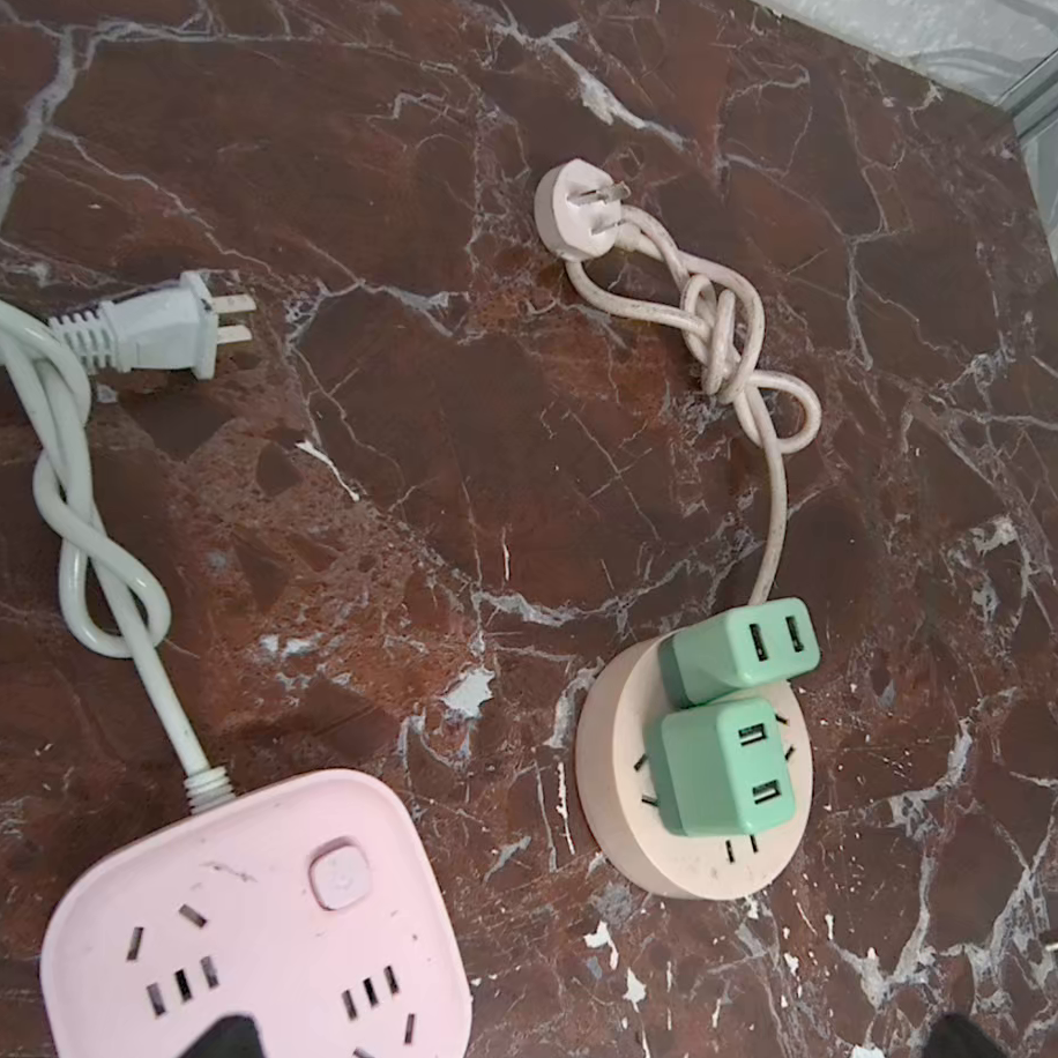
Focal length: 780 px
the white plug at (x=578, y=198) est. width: 4.0 centimetres
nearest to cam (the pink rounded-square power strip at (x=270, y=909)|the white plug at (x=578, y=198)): the pink rounded-square power strip
